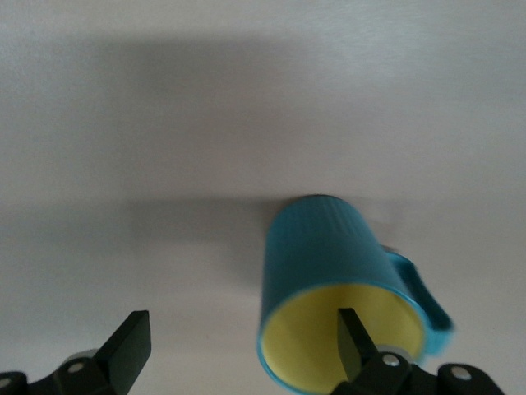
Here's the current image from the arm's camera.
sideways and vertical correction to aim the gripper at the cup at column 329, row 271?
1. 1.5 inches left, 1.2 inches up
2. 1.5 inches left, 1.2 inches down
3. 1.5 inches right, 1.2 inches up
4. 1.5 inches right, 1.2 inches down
3. 1.5 inches right, 1.2 inches up
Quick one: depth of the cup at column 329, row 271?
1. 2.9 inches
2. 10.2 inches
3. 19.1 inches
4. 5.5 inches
4. 5.5 inches
